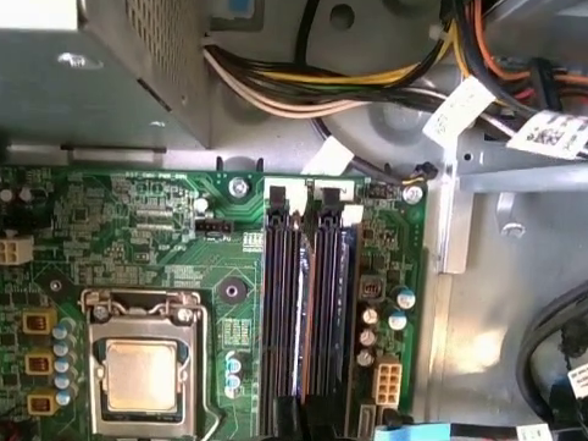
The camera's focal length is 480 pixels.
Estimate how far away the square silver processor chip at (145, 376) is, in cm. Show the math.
True span ≈ 3.1 cm
Opposite edges: (105, 376), (177, 376)
Apparent span = 177 − 105 = 72 px
Depth = focal length × true span / apparent span = 480 × 3.1 / 72 = 20.7 cm
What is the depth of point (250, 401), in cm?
21.4
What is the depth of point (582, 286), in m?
0.215
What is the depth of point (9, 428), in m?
0.215
